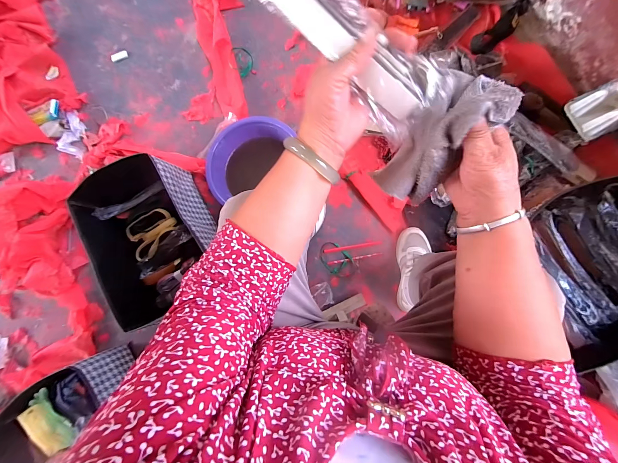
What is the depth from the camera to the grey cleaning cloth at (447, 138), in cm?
28.9
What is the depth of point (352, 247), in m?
0.812
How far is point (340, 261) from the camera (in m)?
0.817
